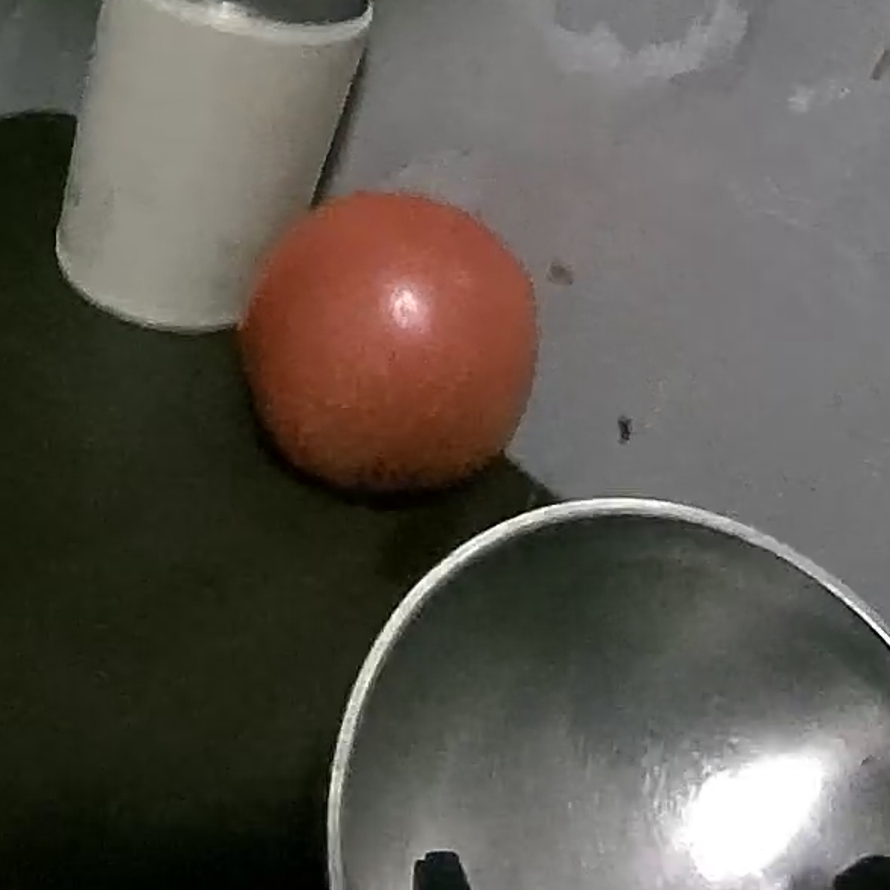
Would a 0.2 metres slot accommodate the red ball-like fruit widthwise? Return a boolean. true
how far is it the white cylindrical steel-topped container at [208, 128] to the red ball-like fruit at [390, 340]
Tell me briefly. 0.073 metres or so.
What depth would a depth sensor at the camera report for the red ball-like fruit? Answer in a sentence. That's 0.236 metres.
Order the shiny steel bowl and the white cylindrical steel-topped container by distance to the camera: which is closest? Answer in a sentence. That's the shiny steel bowl.
